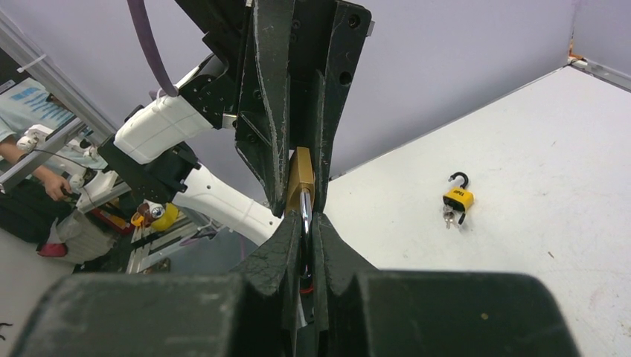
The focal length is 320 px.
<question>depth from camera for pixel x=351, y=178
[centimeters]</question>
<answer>Approximately 82.0 cm.</answer>
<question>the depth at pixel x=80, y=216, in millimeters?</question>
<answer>Estimated at 2304 mm.</answer>
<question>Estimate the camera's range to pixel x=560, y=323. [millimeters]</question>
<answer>Roughly 31 mm.</answer>
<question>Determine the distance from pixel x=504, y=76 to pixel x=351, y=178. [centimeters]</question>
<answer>approx 46.4 cm</answer>
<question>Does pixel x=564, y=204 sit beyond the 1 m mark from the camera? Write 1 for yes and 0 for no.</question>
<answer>0</answer>
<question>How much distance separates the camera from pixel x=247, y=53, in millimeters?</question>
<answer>About 193 mm.</answer>
